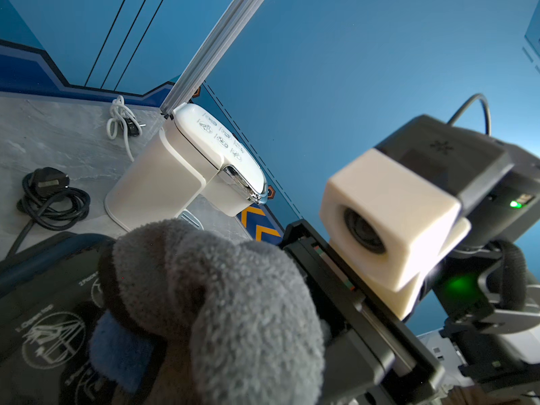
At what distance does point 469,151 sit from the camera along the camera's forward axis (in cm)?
7.0

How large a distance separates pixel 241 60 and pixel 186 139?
45.7 centimetres

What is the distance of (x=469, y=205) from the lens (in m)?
0.066

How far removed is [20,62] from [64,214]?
0.906 feet

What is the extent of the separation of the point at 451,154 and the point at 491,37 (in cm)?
68.7

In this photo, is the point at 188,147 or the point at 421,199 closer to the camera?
the point at 421,199

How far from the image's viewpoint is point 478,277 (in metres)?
0.168

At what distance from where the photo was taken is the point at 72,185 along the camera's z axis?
38.7 centimetres

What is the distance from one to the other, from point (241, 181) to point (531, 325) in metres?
0.327

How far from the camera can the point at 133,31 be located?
47.7cm

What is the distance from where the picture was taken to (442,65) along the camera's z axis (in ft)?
1.763

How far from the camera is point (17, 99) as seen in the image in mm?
387

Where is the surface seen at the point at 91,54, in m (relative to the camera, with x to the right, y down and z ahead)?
(-0.372, -0.289, 0.457)

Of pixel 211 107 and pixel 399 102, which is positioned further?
pixel 211 107

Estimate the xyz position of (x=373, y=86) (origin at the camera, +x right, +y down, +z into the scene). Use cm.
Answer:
(26.4, -28.0, 58.7)

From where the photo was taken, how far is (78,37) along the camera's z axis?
415 mm

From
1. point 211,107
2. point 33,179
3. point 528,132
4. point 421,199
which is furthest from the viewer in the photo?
point 211,107

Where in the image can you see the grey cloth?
(226, 298)
